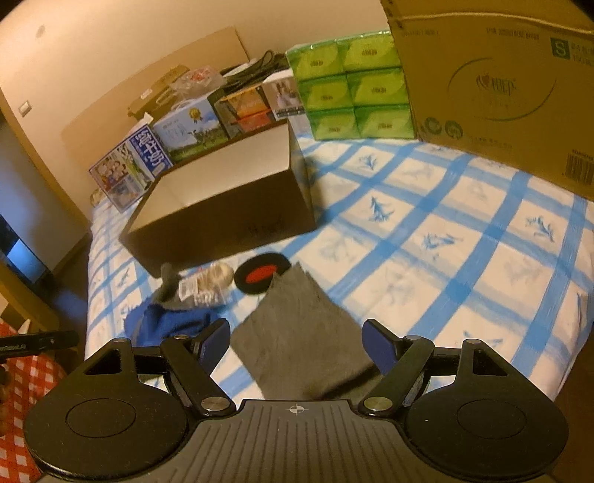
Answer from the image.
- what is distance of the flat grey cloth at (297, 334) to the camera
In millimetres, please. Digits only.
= 304
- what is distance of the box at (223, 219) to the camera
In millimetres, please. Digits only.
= 417
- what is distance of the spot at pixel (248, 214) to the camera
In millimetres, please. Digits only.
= 412
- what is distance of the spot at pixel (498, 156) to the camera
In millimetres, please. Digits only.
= 379
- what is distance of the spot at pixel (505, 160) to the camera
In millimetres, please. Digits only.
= 371
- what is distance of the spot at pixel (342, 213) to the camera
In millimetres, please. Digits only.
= 445
